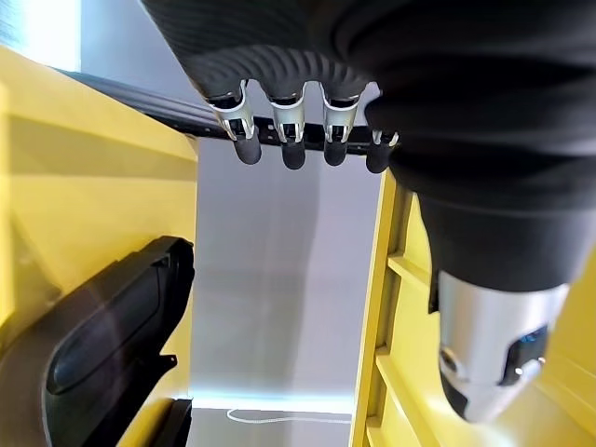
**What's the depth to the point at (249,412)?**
~92.8 cm

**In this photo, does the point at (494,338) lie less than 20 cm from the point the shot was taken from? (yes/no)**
yes

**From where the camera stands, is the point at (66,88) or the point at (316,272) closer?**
the point at (66,88)

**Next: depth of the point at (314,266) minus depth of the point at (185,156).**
~44.9 cm

